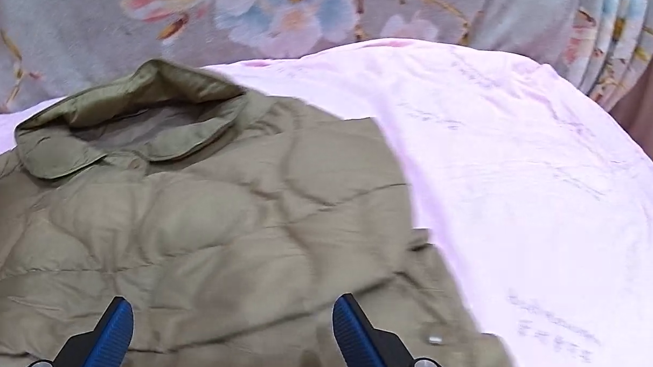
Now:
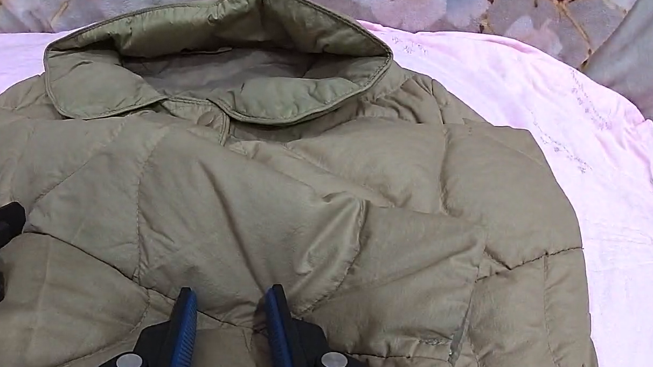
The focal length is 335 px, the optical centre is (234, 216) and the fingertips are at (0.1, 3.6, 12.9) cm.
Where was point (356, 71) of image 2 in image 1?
[227, 110]
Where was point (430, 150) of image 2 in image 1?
[274, 150]
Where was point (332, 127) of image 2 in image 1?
[216, 151]
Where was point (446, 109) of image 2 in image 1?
[302, 118]
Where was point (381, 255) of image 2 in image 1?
[231, 222]
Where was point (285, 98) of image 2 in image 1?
[179, 141]
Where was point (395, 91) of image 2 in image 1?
[262, 115]
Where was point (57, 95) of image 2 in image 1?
[30, 164]
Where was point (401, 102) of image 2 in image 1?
[265, 122]
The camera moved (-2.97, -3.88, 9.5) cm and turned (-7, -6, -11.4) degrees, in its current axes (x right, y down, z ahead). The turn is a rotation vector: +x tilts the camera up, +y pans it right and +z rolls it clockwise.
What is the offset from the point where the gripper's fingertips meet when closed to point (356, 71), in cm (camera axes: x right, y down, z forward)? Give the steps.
Same point in image 1: (227, 110)
Lens distortion: too large to triangulate
Depth by eye ≈ 18.0 cm
Right of the camera ≈ 7.4 cm
Down from the camera ≈ -8.8 cm
Offset = (right, down, depth) − fingertips = (7.4, -8.8, 18.0) − (0.1, 3.6, 12.9) = (7.3, -12.4, 5.1) cm
If I closed now, would that point be between the fingertips? no
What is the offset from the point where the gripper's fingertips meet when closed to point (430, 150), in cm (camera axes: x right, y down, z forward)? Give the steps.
Same point in image 1: (274, 150)
Lens distortion: too large to triangulate
Depth by eye ≈ 15.6 cm
Right of the camera ≈ 10.6 cm
Down from the camera ≈ -3.6 cm
Offset = (right, down, depth) − fingertips = (10.6, -3.6, 15.6) − (0.1, 3.6, 12.9) = (10.5, -7.2, 2.7) cm
If I closed now, would that point be between the fingertips? no
